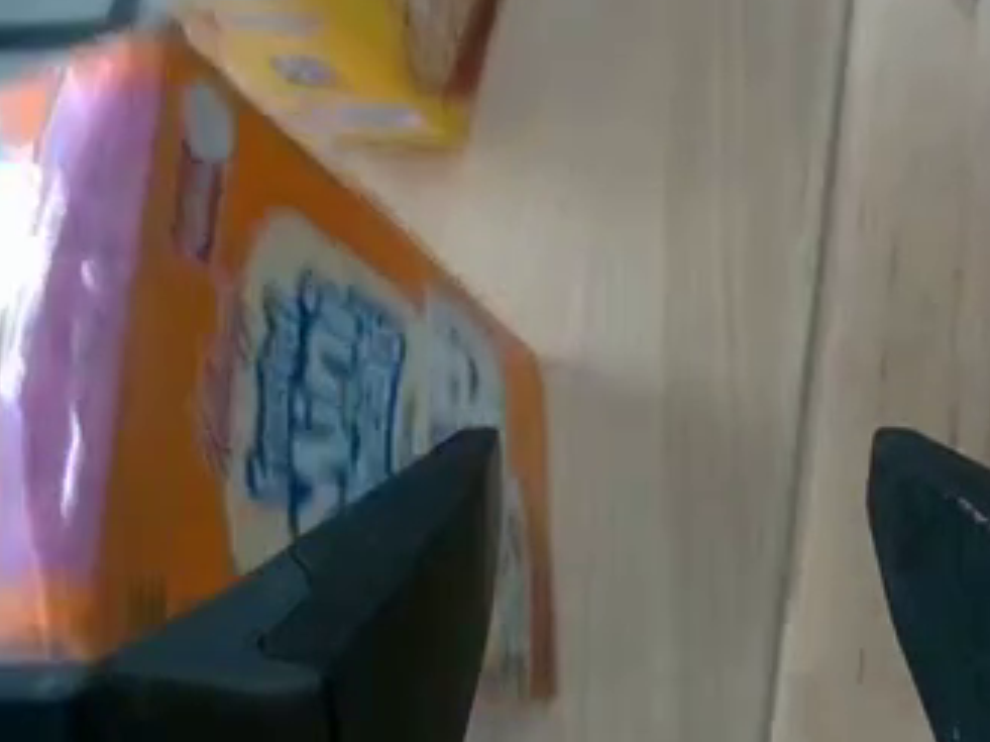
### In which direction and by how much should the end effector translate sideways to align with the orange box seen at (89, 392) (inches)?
left: 2.4

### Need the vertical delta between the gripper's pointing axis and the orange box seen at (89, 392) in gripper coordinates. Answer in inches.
up: 0.6

